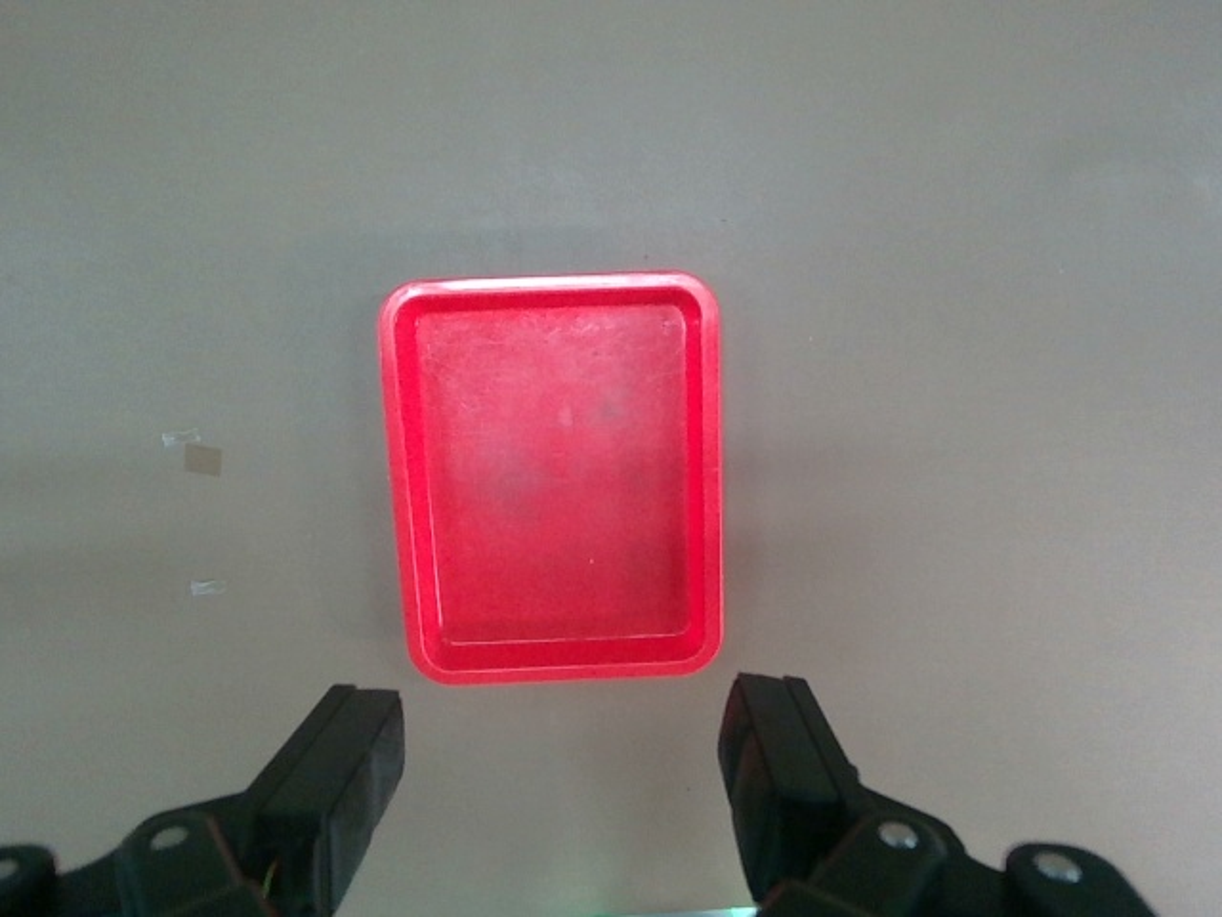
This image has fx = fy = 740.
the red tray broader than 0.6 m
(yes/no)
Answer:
no
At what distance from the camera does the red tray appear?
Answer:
0.610 m
